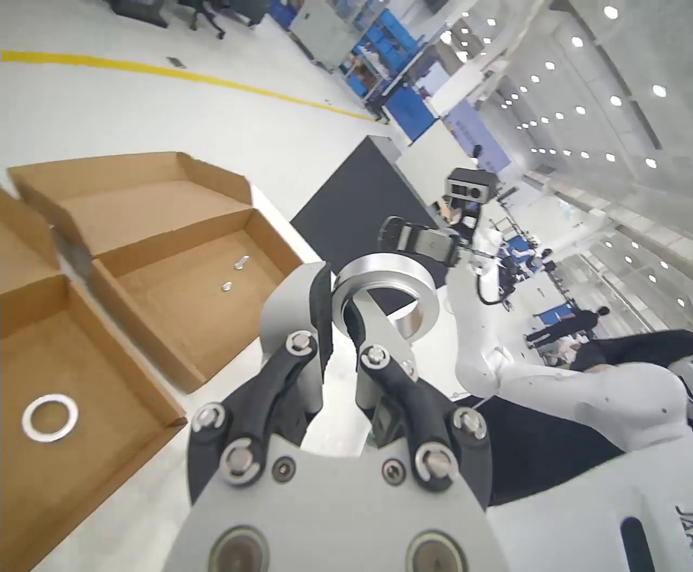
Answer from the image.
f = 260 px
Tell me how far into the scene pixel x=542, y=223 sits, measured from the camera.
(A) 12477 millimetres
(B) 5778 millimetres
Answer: (B)
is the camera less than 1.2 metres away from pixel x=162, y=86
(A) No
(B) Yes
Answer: (A)
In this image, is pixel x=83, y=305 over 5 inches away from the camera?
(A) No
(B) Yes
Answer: (B)
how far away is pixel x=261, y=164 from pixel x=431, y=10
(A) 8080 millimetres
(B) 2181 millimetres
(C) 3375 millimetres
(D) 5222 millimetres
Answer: (D)
